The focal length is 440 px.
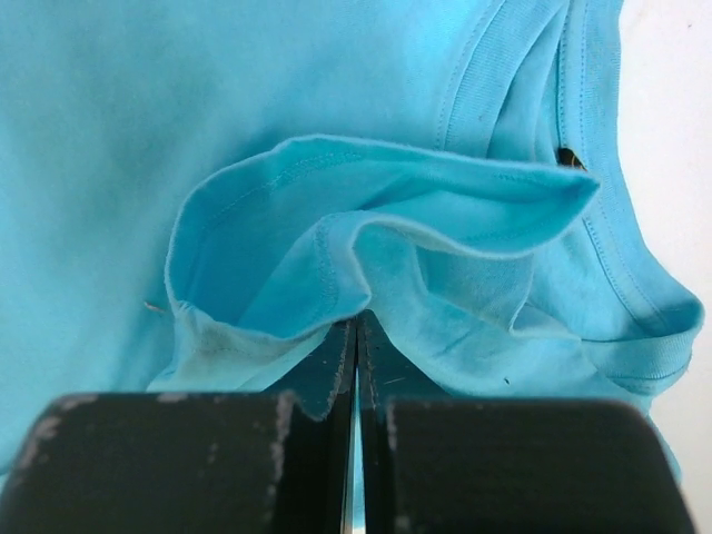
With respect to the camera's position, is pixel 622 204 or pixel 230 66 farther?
pixel 622 204

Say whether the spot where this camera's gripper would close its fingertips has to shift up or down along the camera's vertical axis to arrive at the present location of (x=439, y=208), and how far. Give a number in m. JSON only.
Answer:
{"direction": "up", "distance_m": 0.040}

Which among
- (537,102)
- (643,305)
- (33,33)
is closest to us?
(33,33)

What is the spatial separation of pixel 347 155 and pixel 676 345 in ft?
0.513

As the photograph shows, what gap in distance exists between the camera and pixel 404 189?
0.524 feet

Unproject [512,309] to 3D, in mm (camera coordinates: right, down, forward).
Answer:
(58, 15, 166)

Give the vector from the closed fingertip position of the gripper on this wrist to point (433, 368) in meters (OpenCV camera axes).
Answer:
(0.030, 0.022, 0.022)

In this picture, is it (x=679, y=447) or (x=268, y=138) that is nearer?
(x=268, y=138)

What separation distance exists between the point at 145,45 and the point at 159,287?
8.2 centimetres

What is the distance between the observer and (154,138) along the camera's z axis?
14.9 centimetres

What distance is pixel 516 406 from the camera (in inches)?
1.34

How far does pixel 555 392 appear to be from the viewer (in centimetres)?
18.6

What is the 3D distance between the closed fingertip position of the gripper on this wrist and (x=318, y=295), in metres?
0.016

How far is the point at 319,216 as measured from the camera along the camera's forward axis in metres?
0.159

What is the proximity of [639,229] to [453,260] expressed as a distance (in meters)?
0.084

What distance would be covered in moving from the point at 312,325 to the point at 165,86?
0.094 m

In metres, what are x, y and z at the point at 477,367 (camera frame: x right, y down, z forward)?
(0.047, 0.039, 0.175)

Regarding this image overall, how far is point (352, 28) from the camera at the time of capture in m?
0.148

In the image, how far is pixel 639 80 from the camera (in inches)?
6.56

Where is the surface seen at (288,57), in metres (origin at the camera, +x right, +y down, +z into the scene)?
(-0.025, -0.073, 0.148)

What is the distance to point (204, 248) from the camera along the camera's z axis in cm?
15.8

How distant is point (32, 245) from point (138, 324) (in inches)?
1.74

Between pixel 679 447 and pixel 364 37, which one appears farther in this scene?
pixel 679 447

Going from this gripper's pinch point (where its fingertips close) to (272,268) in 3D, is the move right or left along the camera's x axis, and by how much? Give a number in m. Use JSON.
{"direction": "left", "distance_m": 0.032}

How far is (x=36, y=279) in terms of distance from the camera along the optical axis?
0.154m

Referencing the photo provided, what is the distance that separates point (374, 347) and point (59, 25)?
137 millimetres

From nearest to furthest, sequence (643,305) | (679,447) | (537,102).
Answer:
1. (537,102)
2. (643,305)
3. (679,447)
